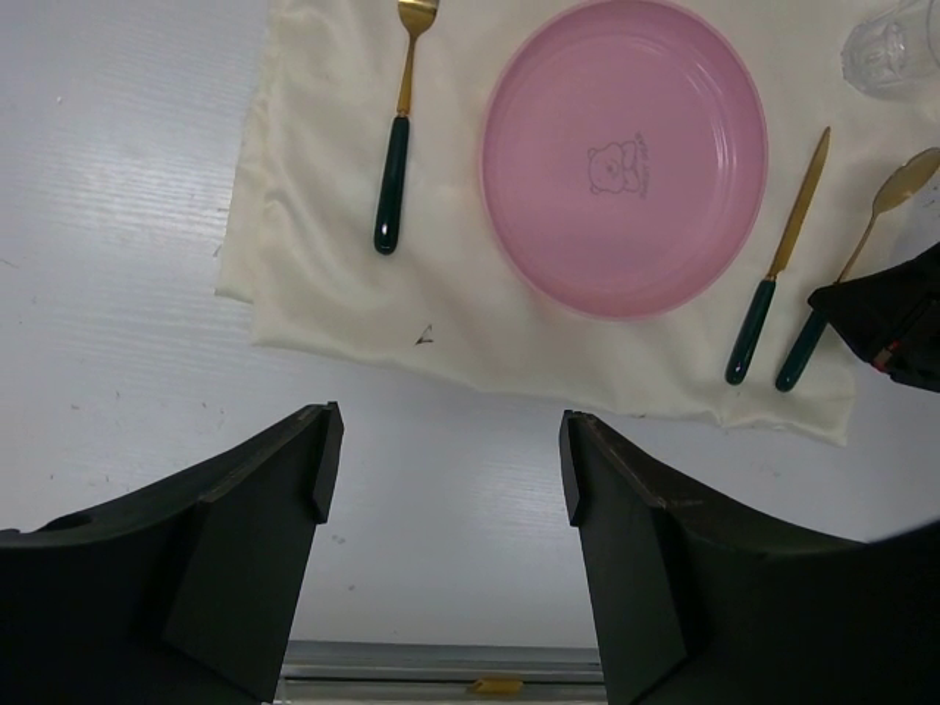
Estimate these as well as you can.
> What's the camera depth reading for the knife at x=779, y=259?
42.5 cm
> Looking at the image, is the knife at x=779, y=259 situated on the gripper's left or right?
right
